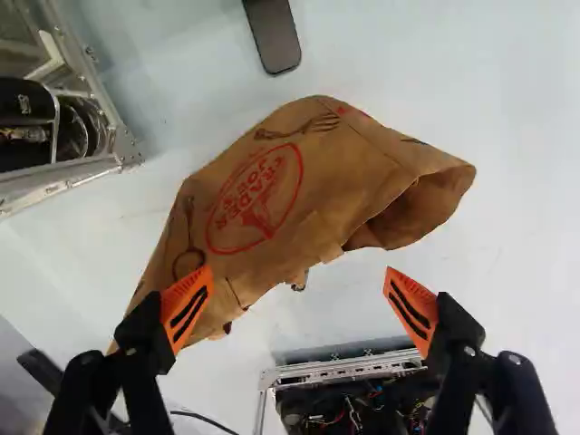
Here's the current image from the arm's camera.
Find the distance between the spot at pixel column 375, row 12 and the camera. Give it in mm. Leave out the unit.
351

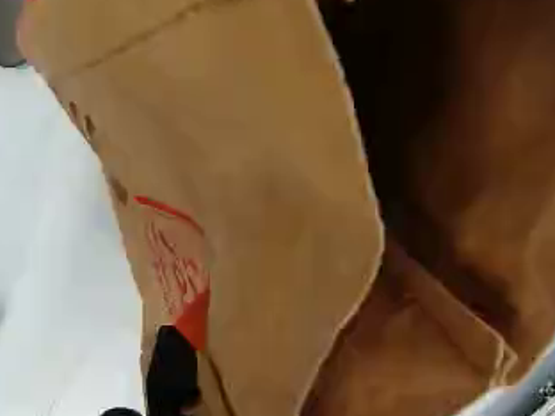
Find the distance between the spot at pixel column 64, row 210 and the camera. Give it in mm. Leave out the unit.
442

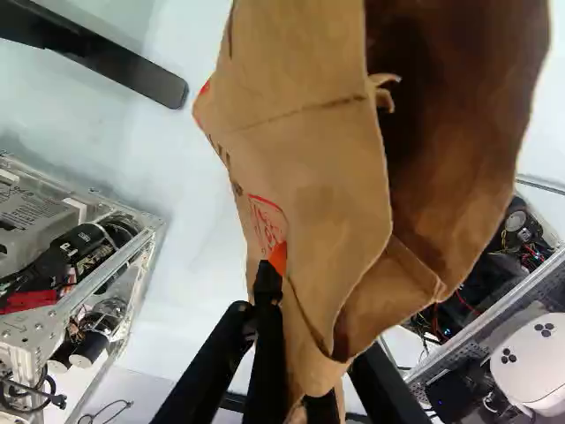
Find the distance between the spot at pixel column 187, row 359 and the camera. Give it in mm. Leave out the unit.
864

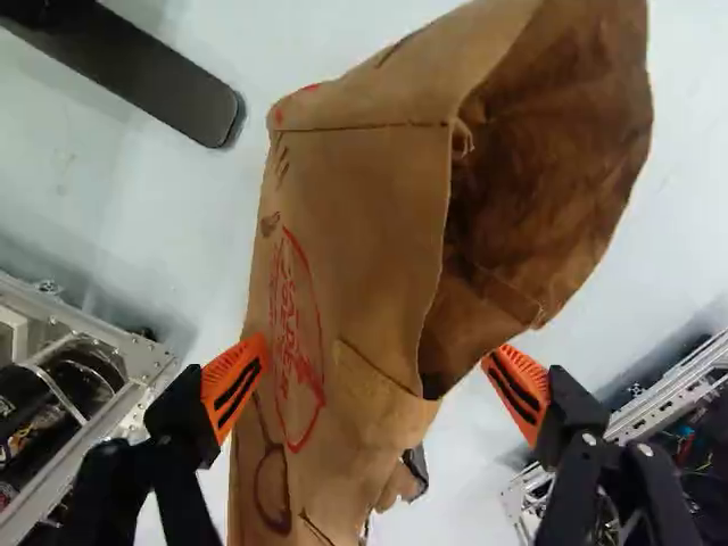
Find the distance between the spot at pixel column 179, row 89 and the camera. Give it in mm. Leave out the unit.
278

